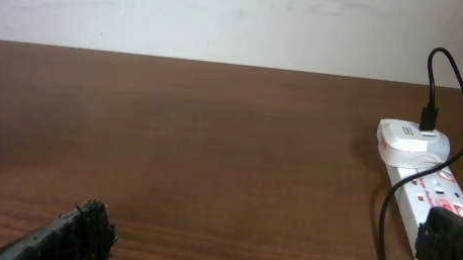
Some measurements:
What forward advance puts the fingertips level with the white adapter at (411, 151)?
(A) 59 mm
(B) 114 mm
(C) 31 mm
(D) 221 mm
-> D
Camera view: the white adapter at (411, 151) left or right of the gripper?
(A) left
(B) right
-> B
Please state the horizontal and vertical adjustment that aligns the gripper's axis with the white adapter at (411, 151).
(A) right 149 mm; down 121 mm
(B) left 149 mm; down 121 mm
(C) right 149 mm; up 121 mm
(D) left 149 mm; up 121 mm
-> A
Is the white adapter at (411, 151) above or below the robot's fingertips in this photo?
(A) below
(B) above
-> B
